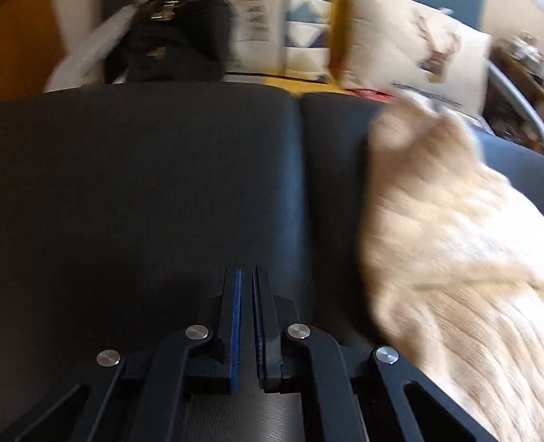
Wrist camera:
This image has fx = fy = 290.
Prompt: Say which is more distant from the camera: point x=360, y=136 or point x=44, y=299.
Response: Probably point x=360, y=136.

Prompt: Not the pixel distance, the real one: how far is point x=44, y=299 from point x=185, y=75?
Response: I get 531 millimetres.

Prompt: Work out which of point x=19, y=280 and point x=323, y=61 is closer to the camera.
Response: Point x=19, y=280 is nearer.

